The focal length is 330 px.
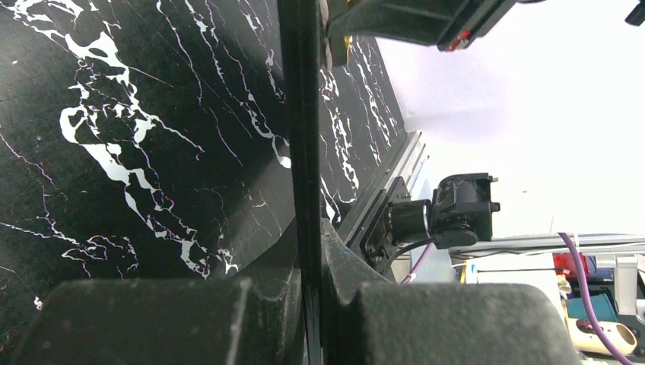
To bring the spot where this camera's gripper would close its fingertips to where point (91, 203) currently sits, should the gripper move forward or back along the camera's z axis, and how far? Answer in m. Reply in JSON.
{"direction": "forward", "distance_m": 0.031}

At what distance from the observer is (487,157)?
68.9cm

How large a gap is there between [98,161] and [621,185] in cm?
49.4

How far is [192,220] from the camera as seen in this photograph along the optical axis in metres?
0.23

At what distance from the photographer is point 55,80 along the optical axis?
6.90 inches

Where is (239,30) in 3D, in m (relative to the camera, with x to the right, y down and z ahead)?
(-0.071, -0.143, 0.302)

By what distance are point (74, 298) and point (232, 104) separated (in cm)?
26.4

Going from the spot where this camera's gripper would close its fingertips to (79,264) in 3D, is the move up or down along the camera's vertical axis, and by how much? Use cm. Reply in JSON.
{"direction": "down", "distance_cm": 2.4}

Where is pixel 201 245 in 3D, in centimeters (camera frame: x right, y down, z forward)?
(-8.2, 4.2, 23.3)

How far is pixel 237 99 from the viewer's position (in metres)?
0.29

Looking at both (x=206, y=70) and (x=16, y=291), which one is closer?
(x=16, y=291)

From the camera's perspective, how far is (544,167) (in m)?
0.65

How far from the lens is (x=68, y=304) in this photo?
32mm

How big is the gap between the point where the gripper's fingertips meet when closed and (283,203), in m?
0.17

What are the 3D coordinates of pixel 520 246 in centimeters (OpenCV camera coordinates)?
(44.3, 13.3, 70.7)

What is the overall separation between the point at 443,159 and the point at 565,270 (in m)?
2.85

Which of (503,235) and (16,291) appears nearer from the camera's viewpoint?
(16,291)

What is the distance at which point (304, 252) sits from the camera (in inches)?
3.13

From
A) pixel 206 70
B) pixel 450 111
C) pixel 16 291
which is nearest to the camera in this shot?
pixel 16 291

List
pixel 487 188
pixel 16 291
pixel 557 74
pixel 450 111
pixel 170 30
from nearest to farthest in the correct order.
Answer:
pixel 16 291
pixel 170 30
pixel 487 188
pixel 557 74
pixel 450 111

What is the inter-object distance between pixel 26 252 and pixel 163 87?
12.9 centimetres

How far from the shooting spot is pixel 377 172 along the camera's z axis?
0.51 metres

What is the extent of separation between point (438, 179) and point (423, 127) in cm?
13.4

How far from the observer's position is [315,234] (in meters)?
0.08

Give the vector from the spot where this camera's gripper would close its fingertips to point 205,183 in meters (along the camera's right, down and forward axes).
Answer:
(-0.080, -0.019, 0.096)

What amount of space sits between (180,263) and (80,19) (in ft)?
0.52
